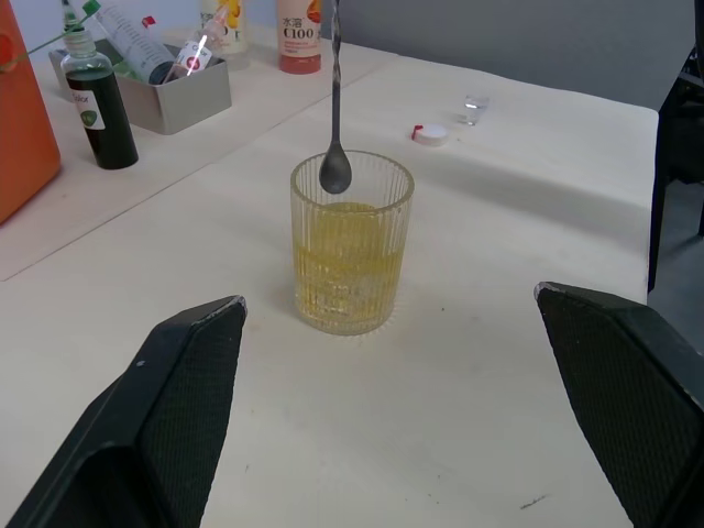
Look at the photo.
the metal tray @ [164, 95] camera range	44.3 cm
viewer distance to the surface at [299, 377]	25.2 cm
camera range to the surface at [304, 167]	24.9 cm
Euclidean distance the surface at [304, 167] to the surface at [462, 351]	14.8 cm
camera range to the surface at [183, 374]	6.8 cm
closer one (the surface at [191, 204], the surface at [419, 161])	The surface at [191, 204]
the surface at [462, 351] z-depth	27.1 cm
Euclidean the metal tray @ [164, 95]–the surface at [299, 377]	34.4 cm
